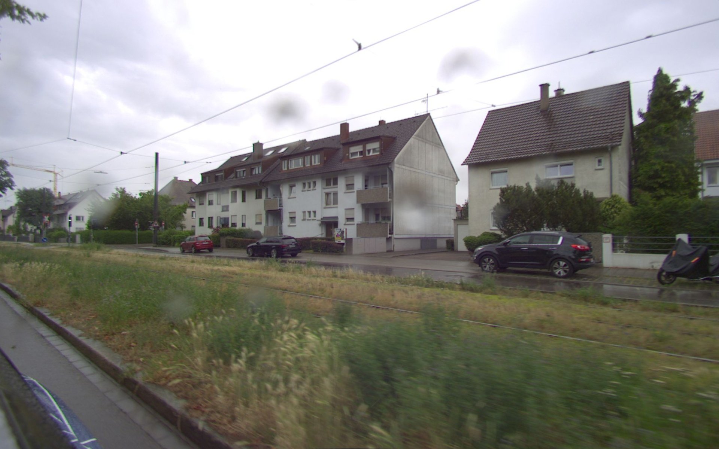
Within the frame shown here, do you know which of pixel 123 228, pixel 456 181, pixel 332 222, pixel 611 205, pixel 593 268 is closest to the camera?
pixel 593 268

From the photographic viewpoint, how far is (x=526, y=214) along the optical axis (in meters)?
17.1

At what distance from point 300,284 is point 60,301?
5.51 m

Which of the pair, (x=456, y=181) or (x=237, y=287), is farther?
(x=456, y=181)

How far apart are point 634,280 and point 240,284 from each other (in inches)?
532

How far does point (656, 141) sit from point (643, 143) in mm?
1630

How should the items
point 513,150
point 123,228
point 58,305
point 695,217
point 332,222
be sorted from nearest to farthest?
point 58,305 < point 695,217 < point 513,150 < point 332,222 < point 123,228

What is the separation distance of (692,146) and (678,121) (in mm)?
1867

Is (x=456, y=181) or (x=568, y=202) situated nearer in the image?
(x=568, y=202)

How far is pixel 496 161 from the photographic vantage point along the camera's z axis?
78.8 feet

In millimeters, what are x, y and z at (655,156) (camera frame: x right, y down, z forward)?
(18298, -3925, 22691)

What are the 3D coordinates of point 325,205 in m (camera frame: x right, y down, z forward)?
(-2.66, -1.62, 35.00)

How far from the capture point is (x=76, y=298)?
7083 mm

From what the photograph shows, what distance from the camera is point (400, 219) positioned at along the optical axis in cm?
3002

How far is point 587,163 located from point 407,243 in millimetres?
14052

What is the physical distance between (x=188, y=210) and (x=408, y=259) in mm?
61950

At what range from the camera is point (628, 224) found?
16.1 metres

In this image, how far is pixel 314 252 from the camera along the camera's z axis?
2820cm

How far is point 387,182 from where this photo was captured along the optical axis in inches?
1246

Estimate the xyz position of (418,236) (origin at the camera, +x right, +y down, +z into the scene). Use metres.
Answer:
(5.50, 1.08, 32.08)

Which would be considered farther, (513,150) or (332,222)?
(332,222)

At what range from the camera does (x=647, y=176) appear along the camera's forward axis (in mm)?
22471

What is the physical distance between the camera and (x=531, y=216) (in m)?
17.1
